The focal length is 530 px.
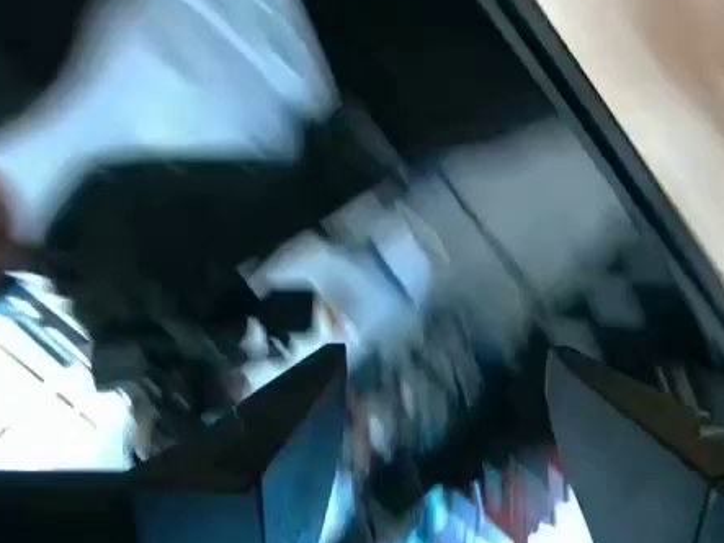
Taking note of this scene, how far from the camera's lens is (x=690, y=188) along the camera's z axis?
152 millimetres

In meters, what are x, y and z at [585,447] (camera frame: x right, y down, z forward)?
(0.037, 0.029, 0.085)

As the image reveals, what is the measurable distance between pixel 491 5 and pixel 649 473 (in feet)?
0.481

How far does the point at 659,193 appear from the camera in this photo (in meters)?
0.164

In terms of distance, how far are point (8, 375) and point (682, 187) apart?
83.60 inches

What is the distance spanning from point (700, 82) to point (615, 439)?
10.0 centimetres

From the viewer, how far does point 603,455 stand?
0.262 feet

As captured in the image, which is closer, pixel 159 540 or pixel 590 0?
pixel 159 540

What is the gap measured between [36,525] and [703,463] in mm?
65

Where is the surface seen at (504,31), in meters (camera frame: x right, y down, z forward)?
(0.046, -0.077, 0.167)

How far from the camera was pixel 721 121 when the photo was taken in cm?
12.8

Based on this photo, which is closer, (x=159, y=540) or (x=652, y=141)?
(x=159, y=540)

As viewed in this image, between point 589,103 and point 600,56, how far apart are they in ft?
0.064

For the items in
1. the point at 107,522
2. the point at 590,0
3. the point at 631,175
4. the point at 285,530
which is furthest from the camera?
the point at 631,175

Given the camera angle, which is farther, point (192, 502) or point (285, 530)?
point (285, 530)

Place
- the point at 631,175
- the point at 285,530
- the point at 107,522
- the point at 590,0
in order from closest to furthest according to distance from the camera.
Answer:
the point at 107,522, the point at 285,530, the point at 590,0, the point at 631,175

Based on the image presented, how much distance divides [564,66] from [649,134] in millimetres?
33

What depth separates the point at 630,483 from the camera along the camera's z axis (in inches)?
2.85

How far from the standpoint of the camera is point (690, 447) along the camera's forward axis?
6.2 centimetres

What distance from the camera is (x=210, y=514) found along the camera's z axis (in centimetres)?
4.6

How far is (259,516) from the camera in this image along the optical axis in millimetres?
57

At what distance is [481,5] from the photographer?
16.8cm

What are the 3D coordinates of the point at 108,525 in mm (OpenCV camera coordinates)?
(-17, 17, 37)
